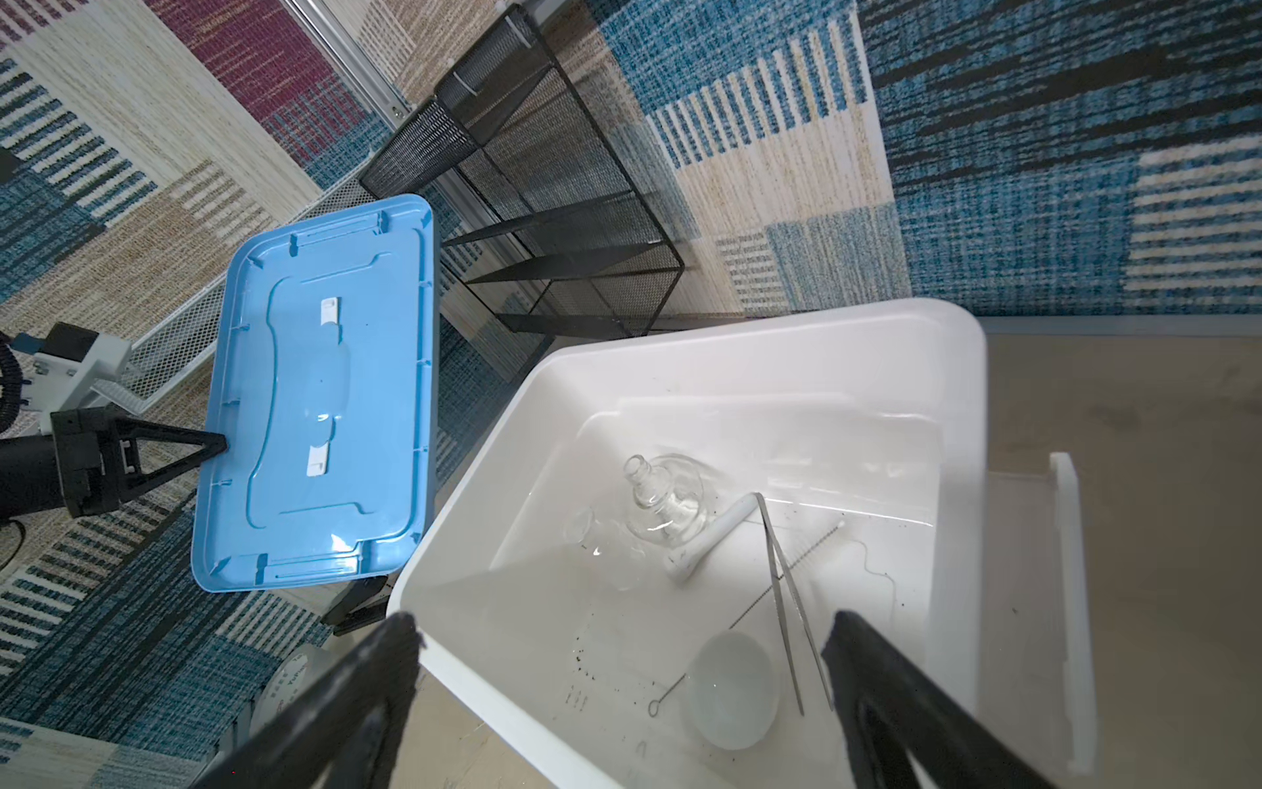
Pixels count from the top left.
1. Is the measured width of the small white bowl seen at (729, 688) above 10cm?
No
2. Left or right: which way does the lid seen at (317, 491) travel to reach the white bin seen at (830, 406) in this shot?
Right
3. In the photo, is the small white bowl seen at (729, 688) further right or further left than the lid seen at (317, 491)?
Right
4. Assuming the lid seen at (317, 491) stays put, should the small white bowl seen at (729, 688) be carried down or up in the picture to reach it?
Up
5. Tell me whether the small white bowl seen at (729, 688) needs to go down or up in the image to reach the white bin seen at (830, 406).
Up
